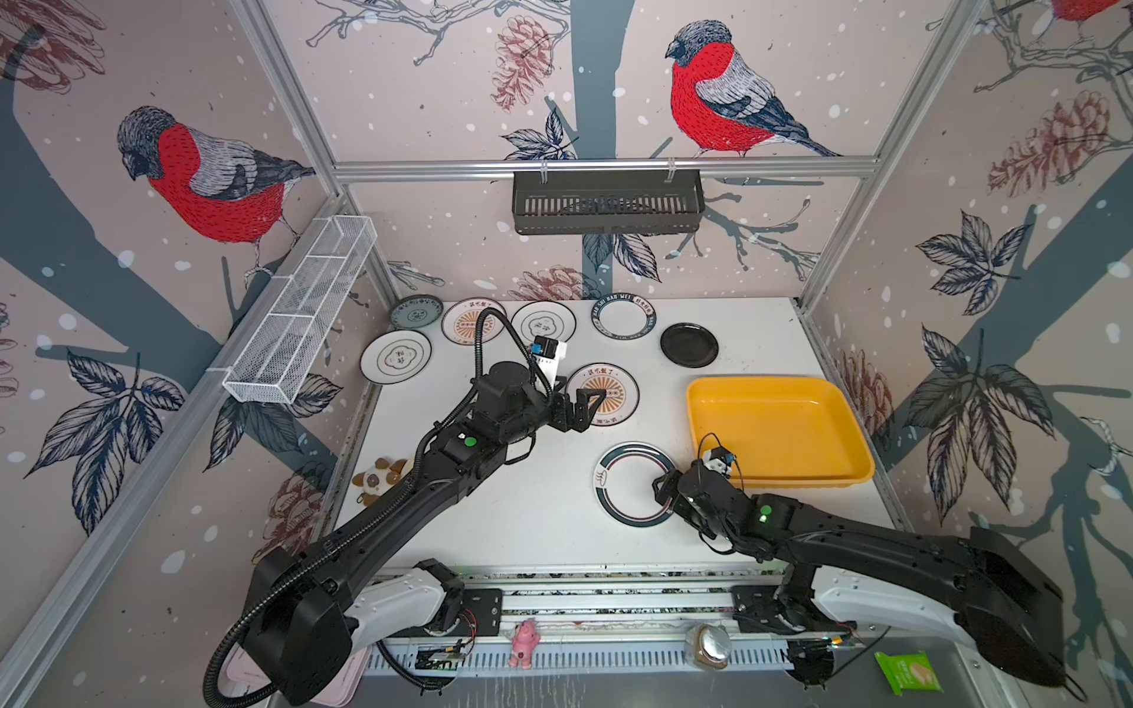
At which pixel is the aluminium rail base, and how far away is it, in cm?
(586, 620), 73.4 cm
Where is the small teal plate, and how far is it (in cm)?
(414, 311), 121.4 cm
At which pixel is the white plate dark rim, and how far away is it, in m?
(395, 356), 1.112 m
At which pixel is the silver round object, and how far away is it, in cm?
(709, 646), 62.3 cm
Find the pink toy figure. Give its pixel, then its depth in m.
(526, 636), 0.695 m
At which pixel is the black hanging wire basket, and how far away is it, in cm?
(580, 202), 107.3 cm
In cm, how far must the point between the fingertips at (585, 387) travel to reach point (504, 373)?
20.7
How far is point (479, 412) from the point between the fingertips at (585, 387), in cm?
22.8
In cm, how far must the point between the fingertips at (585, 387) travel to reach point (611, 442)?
24.2
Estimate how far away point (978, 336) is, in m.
0.71
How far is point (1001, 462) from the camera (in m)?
0.67
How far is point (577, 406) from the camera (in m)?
0.66
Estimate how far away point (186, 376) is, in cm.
63.3
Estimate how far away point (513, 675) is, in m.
0.69
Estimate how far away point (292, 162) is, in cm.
85.0
